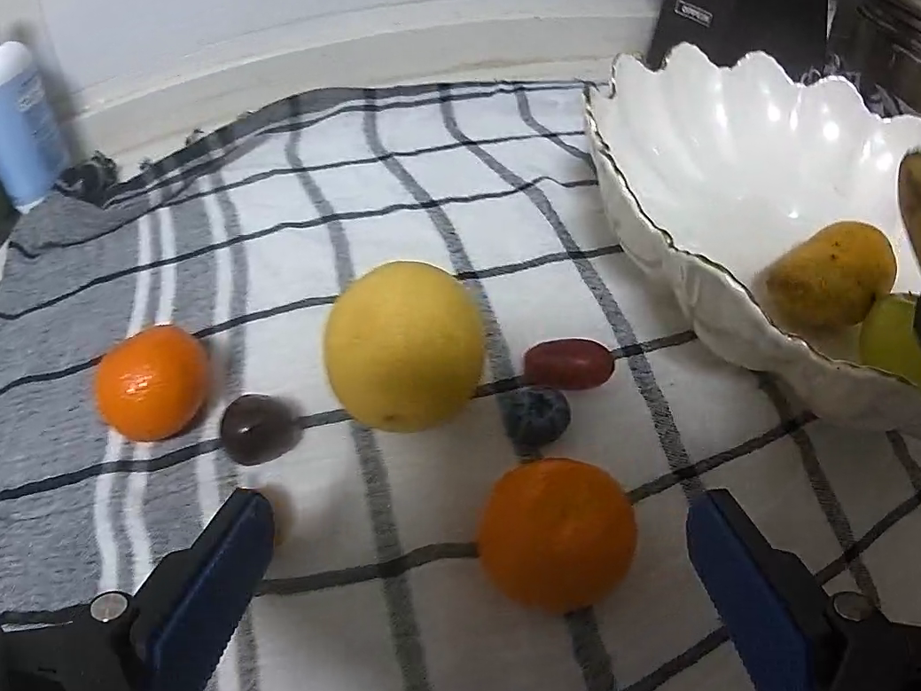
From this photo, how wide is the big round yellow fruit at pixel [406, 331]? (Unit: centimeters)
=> Approx. 5.2 cm.
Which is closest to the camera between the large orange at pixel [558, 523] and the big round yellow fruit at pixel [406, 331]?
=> The large orange.
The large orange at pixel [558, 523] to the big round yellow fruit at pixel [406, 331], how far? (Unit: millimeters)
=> Approx. 73 mm.
